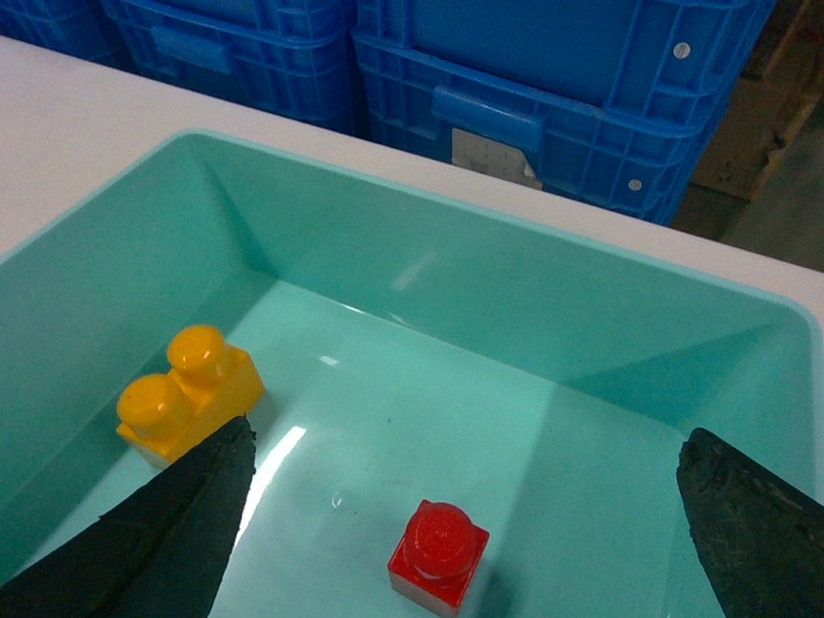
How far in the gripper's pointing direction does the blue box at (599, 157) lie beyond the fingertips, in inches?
14 inches more.
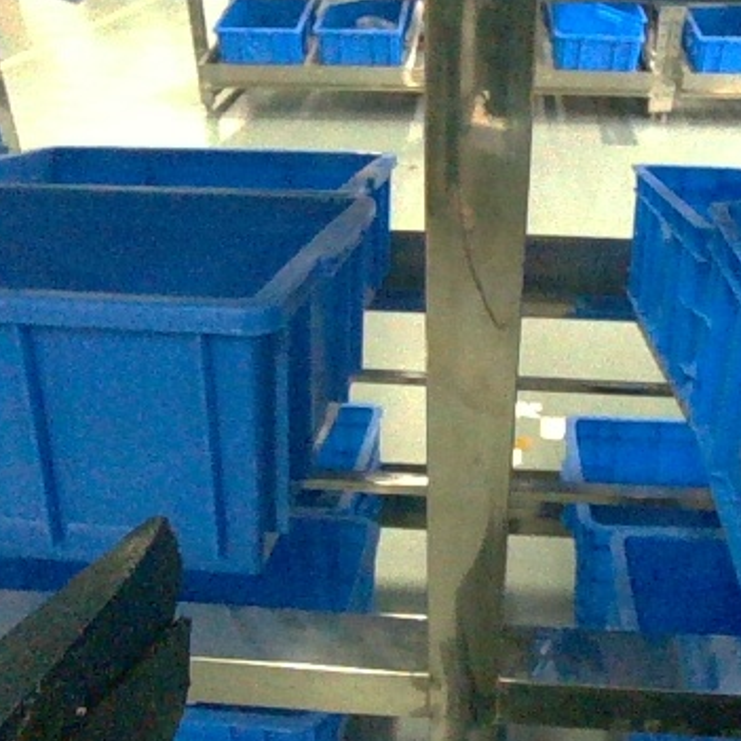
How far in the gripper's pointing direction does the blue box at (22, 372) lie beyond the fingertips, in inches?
12 inches more.
